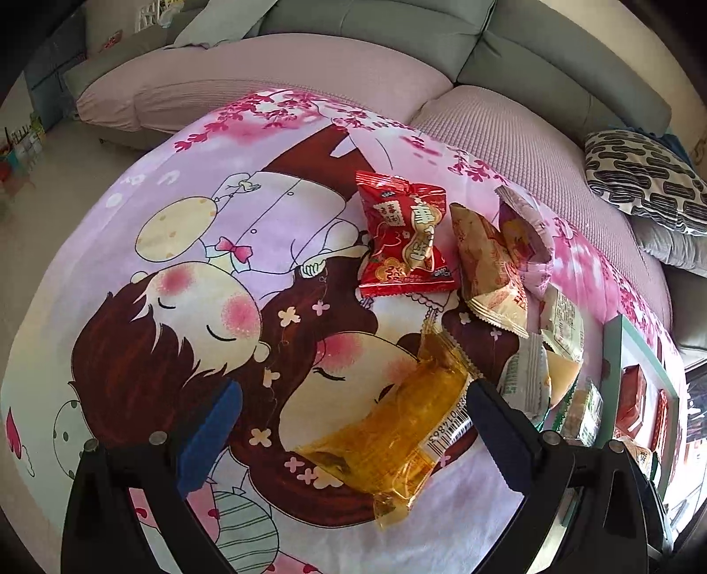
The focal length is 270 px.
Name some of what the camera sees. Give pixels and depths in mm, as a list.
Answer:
- cloth (186,247): 159 mm

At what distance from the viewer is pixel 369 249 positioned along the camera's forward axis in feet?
0.63

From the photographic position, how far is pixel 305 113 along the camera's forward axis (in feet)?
0.85

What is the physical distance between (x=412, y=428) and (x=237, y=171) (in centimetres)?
22.3

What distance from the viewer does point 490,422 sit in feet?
0.27

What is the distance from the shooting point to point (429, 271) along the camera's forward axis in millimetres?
173

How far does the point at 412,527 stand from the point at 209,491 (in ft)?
0.40

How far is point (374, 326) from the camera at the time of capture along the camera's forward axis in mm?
172

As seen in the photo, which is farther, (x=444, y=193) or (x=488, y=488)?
(x=444, y=193)

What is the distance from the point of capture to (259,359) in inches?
5.98

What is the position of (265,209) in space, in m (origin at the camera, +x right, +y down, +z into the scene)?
(-0.062, -0.069, 0.180)

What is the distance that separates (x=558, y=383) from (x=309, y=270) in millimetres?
190

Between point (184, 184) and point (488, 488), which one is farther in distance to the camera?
point (184, 184)

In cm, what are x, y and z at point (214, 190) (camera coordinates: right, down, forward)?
(-10.8, -8.9, 18.1)

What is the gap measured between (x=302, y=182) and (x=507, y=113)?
0.56 metres

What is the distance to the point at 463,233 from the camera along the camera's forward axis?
0.19m

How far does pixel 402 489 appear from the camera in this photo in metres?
0.10
